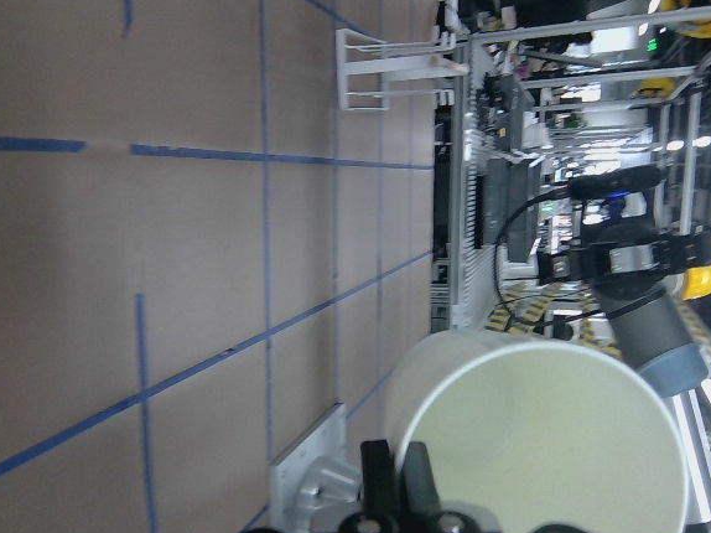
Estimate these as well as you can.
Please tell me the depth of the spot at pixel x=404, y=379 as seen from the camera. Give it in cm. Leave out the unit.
18.9
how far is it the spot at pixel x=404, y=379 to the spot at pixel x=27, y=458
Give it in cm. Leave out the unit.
38.8
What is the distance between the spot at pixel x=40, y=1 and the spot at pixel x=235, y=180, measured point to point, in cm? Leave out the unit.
29.8
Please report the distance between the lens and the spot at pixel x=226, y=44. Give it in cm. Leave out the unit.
67.3
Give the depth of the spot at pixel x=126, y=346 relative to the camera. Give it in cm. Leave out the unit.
53.9
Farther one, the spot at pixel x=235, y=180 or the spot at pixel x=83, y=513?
spot at pixel x=235, y=180
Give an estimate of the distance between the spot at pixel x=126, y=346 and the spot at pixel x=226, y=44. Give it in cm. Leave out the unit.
36.7
